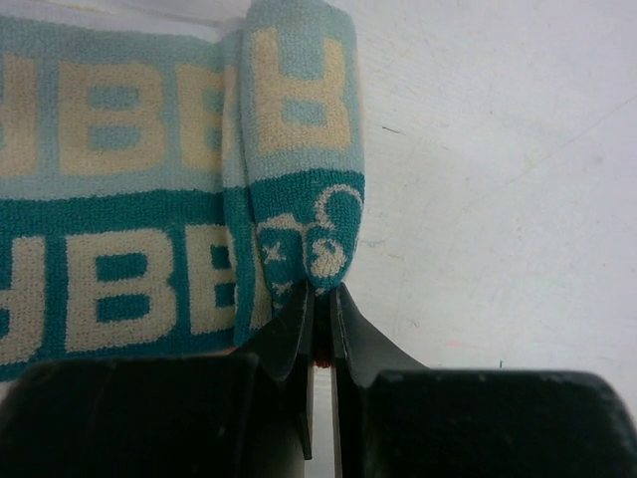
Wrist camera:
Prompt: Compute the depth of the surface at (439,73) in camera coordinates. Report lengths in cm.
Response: 20.8 centimeters

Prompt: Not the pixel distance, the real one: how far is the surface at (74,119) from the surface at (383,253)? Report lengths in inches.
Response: 5.6 inches

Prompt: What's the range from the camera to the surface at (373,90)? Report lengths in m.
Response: 0.194 meters

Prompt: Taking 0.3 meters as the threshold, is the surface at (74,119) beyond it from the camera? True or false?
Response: False

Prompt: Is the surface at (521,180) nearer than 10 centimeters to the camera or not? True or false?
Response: False

